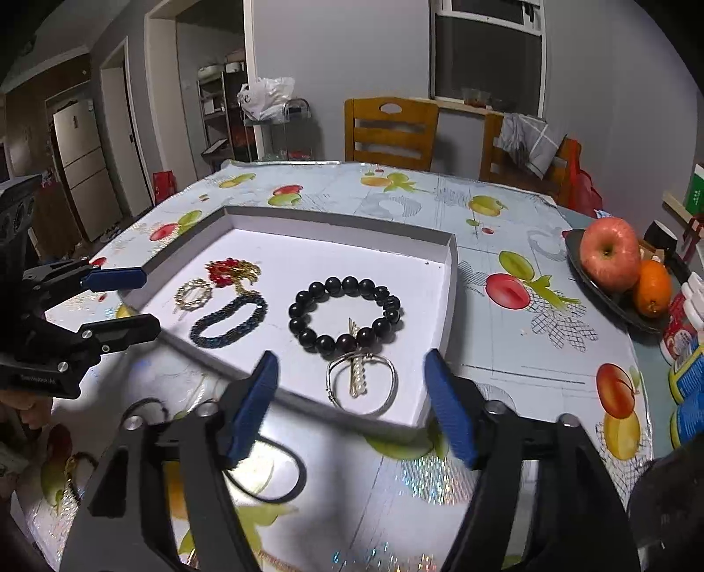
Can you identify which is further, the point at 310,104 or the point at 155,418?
the point at 310,104

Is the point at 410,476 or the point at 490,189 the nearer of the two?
the point at 410,476

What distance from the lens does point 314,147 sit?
130.0 centimetres

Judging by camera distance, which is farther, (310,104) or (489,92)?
(310,104)

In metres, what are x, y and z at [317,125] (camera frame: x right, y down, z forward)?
(-0.161, -0.836, 1.202)

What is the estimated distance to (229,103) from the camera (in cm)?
183.0

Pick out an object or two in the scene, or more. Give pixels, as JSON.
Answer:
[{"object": "silver bangle", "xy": [387, 391]}]

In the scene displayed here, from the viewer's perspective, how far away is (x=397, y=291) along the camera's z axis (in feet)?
0.79

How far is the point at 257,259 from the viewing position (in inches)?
11.38

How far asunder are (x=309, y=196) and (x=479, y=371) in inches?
14.25

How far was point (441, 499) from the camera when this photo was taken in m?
0.11

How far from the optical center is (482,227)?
34.0 centimetres

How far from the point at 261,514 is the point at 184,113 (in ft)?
9.05

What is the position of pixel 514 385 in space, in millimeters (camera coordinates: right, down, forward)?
(123, 72, 165)

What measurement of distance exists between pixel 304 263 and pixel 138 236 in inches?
13.79

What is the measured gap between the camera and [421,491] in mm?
119

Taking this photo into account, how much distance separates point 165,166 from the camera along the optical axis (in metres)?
1.79

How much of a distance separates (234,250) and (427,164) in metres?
0.96
